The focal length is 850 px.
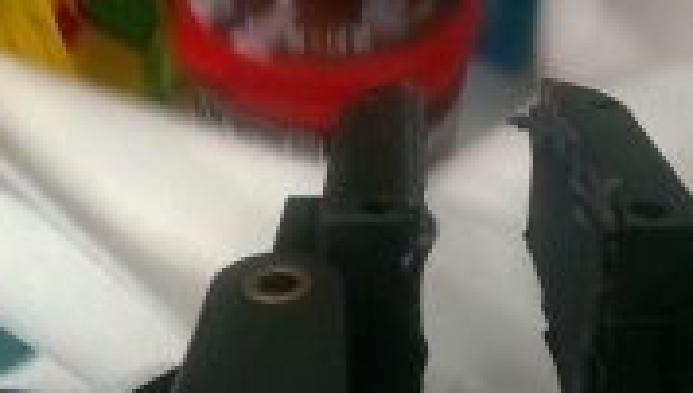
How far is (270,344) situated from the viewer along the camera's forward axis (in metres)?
0.064

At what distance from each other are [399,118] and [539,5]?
0.462ft

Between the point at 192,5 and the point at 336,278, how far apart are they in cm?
10.8

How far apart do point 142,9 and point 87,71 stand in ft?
0.064

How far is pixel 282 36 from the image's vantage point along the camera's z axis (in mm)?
159

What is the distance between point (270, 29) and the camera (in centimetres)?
16.0

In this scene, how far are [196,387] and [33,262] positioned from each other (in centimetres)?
9.0

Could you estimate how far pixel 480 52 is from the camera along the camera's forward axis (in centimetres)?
25.0

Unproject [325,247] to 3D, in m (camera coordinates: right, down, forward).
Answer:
(-0.002, 0.004, 0.076)

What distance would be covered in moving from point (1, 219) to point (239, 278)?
0.086 meters

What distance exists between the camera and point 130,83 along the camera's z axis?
0.205 metres

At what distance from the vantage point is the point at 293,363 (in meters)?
0.063

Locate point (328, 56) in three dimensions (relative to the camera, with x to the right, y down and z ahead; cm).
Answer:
(-0.3, -2.6, 15.7)

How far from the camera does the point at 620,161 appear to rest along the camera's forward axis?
0.081 metres

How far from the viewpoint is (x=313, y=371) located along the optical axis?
0.062m

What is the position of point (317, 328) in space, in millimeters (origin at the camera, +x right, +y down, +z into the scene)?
(-2, 10, 66)

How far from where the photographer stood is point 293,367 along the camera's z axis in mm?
62
